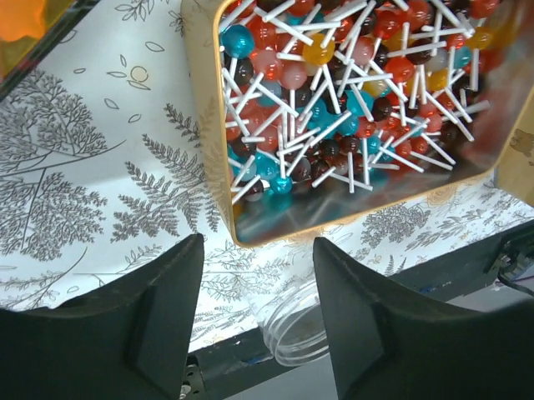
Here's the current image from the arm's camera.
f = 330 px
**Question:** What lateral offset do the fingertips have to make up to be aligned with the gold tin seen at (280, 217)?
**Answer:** 1.3 cm right.

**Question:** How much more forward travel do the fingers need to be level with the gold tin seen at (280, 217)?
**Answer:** 3.2 cm.

